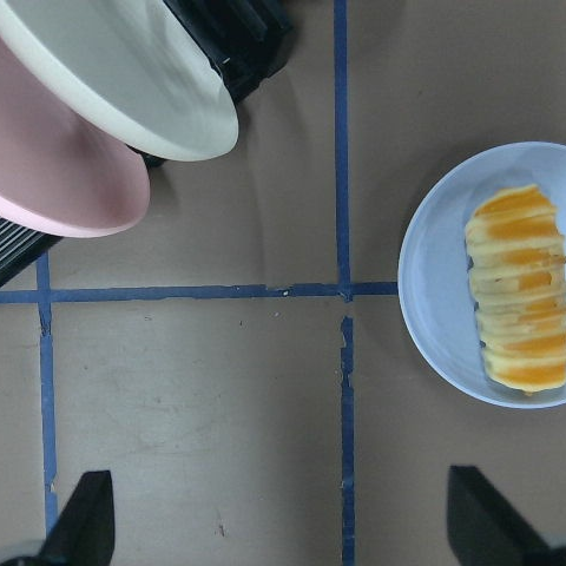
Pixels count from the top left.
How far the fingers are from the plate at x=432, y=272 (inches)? 12.2
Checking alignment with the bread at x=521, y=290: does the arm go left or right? right
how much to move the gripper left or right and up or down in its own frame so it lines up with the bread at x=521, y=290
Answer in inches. right by 7.6, up by 1.1
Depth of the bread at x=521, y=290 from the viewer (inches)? 15.3
